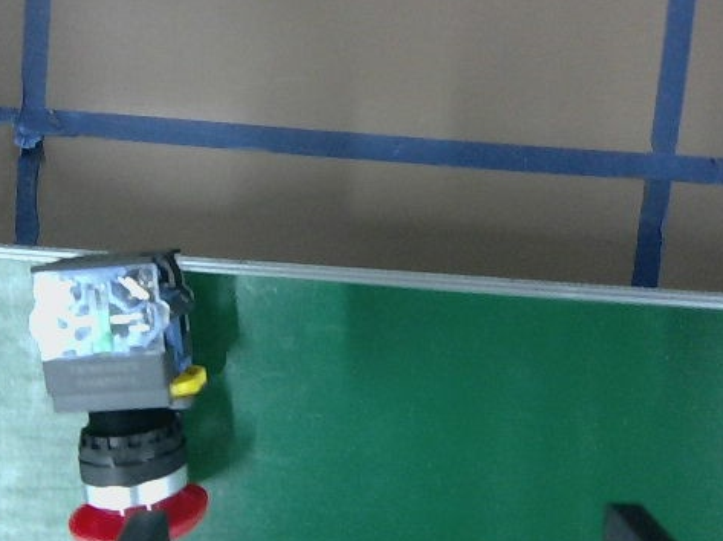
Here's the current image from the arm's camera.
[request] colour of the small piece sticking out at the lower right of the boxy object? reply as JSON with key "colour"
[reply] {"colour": "yellow"}
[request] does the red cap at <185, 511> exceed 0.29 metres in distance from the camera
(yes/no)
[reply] no
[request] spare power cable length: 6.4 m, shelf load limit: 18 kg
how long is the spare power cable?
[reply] 6.4 m
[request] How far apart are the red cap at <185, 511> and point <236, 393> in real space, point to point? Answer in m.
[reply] about 0.036 metres
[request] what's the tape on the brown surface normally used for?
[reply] Tape is normally used to stick things together or mark out areas.
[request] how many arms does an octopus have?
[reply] Eight arms
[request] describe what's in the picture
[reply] A boxy grey and black object with a ridged black part, a white band and a red piece below it sits at the left of a green surface, next to a brown surface crossed by strips of blue tape.
